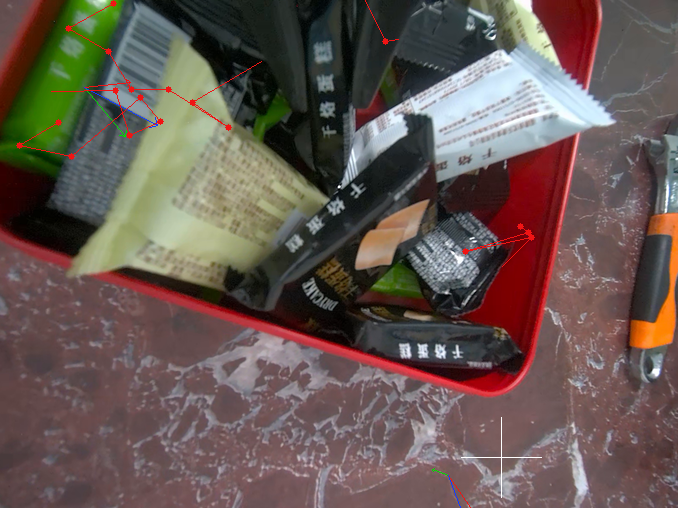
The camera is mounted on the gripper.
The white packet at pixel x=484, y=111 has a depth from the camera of 10.8 centimetres.
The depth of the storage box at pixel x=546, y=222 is 12.8 centimetres.
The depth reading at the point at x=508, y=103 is 10.4 centimetres.
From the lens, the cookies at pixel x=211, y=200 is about 7.5 centimetres away.
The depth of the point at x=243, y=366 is 13.6 centimetres.
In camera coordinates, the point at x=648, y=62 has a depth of 24.0 centimetres.
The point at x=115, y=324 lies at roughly 12.2 centimetres from the camera.
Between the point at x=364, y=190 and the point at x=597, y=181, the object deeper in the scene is the point at x=597, y=181.
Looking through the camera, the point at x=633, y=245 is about 22.0 centimetres away.
